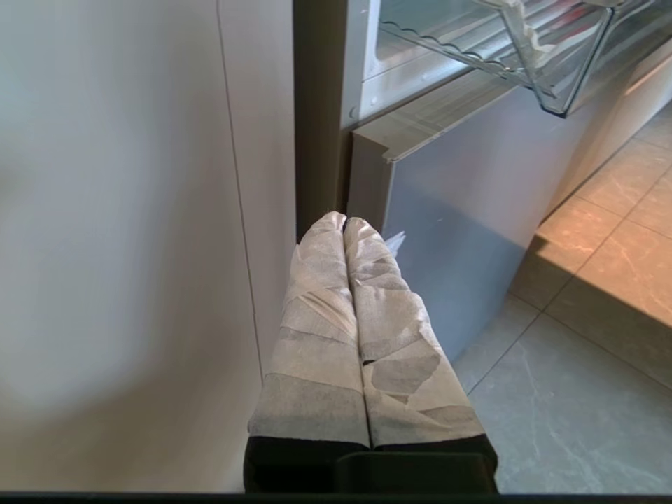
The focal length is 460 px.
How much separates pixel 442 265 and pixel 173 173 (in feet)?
1.37

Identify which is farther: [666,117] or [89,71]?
[666,117]

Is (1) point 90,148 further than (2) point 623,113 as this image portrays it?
No

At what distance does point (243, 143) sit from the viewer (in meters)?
0.37

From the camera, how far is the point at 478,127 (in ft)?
1.61

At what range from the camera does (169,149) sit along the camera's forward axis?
319 millimetres

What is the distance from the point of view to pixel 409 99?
0.48 meters

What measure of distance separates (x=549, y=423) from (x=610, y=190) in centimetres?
100.2

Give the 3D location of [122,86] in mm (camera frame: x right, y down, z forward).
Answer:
(-130, -101, 271)

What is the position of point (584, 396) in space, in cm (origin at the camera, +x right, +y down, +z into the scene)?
(59.2, 34.7, 114.5)

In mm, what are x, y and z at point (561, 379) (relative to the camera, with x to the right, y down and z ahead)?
(550, 314, 1171)

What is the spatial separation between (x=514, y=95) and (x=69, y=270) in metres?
0.47

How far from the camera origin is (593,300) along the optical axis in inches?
53.42

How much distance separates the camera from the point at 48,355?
1.093ft

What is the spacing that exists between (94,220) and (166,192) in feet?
0.18

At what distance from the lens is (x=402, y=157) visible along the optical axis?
401 mm

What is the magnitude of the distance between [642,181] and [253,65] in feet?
6.07

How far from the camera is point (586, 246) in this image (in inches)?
59.36

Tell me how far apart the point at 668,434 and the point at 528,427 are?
314 mm

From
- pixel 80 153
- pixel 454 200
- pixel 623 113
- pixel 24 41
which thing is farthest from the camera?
pixel 623 113

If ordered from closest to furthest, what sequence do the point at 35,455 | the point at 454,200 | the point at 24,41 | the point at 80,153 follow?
the point at 24,41 < the point at 80,153 < the point at 35,455 < the point at 454,200

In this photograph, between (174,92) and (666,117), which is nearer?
(174,92)

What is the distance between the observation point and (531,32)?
0.36m
